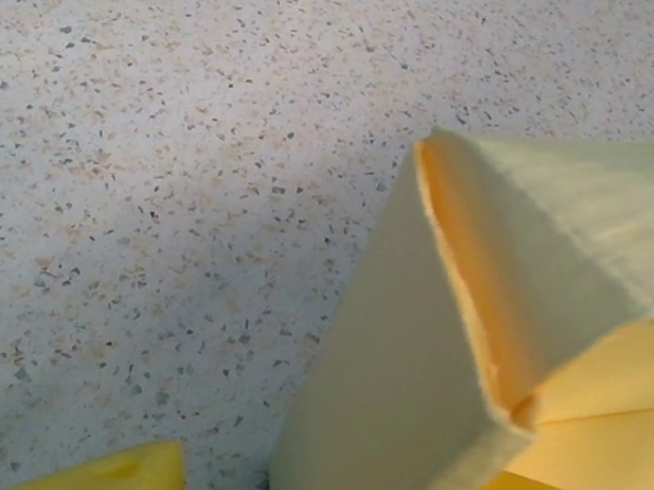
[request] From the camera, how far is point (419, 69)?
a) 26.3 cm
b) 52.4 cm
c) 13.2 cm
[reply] a) 26.3 cm
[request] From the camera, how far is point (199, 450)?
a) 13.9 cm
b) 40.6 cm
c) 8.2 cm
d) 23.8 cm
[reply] a) 13.9 cm
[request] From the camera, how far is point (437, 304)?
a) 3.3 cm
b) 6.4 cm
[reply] b) 6.4 cm
